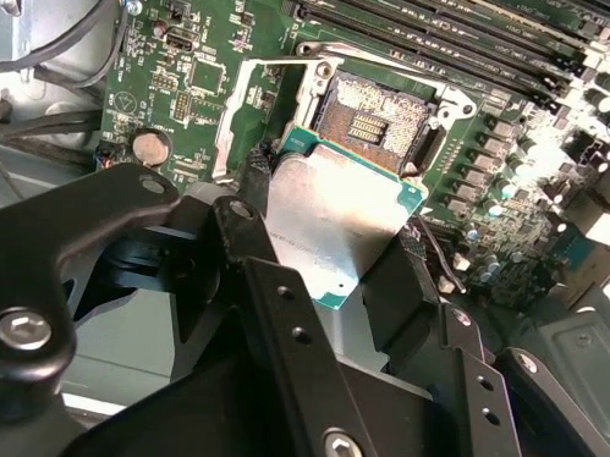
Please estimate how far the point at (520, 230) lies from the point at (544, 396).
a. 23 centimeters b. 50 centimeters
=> a.
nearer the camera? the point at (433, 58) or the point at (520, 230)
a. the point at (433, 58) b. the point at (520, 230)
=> a.
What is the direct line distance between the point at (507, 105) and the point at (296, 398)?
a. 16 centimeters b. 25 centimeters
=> b.
